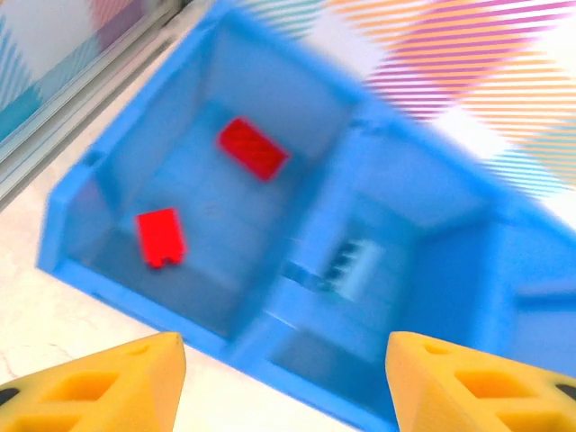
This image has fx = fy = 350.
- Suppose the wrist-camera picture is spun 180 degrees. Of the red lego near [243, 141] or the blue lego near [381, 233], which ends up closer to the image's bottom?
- The red lego.
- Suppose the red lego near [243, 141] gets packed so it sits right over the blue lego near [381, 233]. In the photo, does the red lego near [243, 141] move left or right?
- Right.
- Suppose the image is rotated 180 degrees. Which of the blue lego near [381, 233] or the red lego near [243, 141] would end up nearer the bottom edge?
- The red lego.
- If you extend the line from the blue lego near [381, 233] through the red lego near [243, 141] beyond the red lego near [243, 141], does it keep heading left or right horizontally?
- Left.
